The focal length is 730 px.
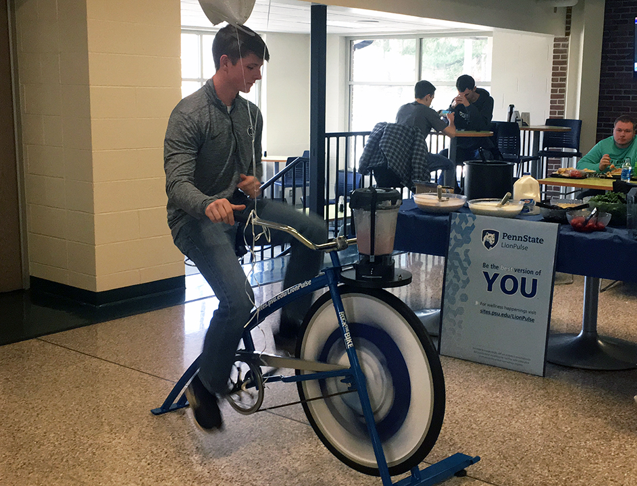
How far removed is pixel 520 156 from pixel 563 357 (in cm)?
554

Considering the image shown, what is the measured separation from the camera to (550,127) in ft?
29.5

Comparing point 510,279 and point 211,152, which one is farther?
point 510,279

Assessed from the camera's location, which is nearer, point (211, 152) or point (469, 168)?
point (211, 152)

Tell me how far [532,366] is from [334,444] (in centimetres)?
138

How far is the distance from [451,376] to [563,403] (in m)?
0.52

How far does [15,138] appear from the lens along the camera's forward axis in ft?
15.9

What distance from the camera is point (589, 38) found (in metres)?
10.1

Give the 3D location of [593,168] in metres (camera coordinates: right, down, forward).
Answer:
(2.16, -0.59, 5.73)

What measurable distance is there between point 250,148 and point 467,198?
166 cm

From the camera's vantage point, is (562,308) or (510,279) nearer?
(510,279)

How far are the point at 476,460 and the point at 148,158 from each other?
295 centimetres

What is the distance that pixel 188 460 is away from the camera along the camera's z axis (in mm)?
2613

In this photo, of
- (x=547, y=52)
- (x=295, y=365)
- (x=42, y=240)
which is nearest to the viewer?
(x=295, y=365)

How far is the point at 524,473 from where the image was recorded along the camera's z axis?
2.52 metres

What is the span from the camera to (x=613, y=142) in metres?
5.85

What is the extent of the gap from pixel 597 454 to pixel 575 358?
1.06 meters

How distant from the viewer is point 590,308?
12.4 ft

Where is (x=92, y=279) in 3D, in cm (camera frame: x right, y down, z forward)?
(-139, 23, 451)

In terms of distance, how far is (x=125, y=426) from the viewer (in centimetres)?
289

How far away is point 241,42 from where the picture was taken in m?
2.33

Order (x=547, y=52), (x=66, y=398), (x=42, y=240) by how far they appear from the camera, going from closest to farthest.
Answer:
(x=66, y=398), (x=42, y=240), (x=547, y=52)

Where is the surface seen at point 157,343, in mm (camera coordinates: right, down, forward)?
(-859, 538, 3887)
